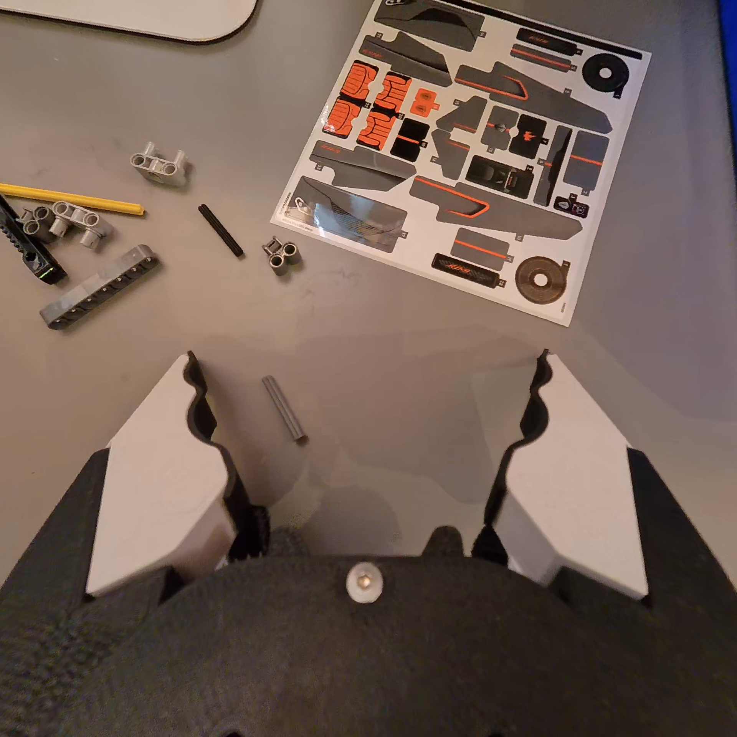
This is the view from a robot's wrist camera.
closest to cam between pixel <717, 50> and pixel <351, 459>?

pixel <351, 459>

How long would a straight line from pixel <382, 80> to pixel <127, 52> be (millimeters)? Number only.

139

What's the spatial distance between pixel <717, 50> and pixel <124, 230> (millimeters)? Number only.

326

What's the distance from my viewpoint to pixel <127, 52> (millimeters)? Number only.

167

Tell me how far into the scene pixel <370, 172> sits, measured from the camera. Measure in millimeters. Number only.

157

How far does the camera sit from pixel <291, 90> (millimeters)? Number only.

164

